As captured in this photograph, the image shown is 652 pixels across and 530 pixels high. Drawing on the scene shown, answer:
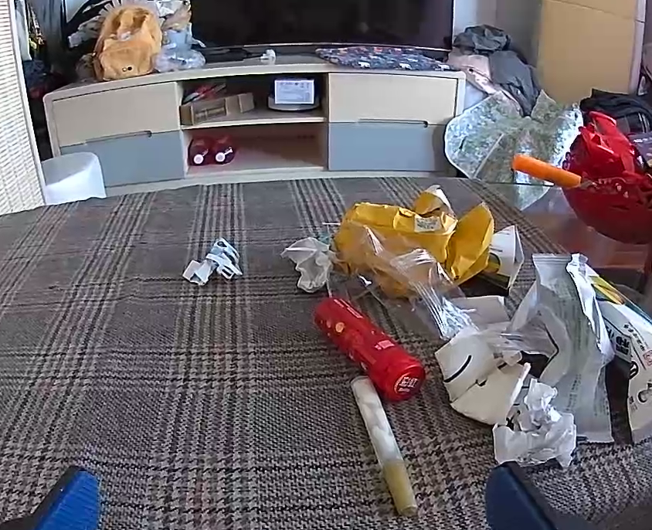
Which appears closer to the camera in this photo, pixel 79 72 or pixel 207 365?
pixel 207 365

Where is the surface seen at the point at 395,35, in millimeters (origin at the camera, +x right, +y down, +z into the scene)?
(298, -973, 1835)

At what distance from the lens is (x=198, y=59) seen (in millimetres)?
1510

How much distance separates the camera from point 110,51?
1.385 metres

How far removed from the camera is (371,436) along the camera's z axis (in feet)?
0.858

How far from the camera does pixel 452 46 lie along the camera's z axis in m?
1.876

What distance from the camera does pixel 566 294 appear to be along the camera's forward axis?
282 mm

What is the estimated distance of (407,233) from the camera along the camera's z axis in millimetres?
357

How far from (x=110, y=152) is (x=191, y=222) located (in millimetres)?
1211

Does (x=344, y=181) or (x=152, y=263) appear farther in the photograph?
(x=344, y=181)

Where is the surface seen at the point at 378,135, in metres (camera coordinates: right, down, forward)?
(0.188, -0.459, 1.634)

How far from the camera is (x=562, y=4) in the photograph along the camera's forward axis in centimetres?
156.9

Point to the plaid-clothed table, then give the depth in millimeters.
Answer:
[1, 378], 297 millimeters

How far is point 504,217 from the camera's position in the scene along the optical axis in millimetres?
567

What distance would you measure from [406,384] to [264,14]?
71.74 inches

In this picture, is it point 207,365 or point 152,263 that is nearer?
point 207,365

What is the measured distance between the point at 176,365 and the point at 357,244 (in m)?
0.160

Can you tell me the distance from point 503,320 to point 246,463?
0.217 m
